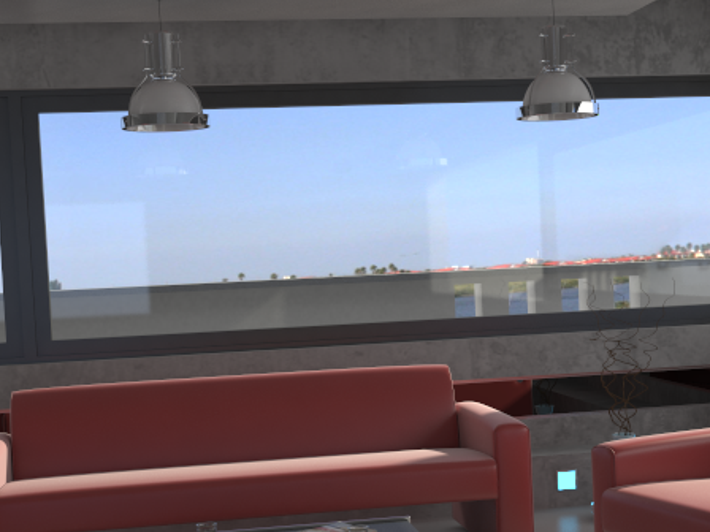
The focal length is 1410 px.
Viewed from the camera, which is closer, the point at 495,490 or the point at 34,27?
the point at 495,490

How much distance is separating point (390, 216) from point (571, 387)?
4.79 feet

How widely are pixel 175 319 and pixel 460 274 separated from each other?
167cm

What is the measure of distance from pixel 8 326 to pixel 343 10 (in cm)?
265

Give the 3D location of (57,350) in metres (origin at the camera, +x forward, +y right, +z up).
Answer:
(7.87, -1.64, -0.47)

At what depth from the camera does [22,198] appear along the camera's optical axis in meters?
7.82

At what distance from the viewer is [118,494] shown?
6.15 meters

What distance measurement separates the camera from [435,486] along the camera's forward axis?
6.34 m

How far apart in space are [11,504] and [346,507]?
1.45 metres

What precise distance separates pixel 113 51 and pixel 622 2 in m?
2.80

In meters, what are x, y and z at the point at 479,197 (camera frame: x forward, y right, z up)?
(8.26, 0.73, 0.40)

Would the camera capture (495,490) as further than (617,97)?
No

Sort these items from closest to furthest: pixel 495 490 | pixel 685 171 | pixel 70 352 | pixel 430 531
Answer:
pixel 495 490 < pixel 430 531 < pixel 70 352 < pixel 685 171

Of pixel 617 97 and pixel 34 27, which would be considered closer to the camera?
pixel 34 27

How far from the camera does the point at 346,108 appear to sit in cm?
815

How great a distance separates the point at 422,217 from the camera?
8220 mm

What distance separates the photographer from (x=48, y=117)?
7922 mm

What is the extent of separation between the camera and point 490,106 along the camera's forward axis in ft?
27.2

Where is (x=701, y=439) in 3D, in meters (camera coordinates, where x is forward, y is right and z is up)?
(5.72, 1.43, -0.72)

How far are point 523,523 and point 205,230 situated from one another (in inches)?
105

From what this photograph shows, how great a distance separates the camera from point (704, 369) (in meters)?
8.31

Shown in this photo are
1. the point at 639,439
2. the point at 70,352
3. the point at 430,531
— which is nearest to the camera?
the point at 639,439

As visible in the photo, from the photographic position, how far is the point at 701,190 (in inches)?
333
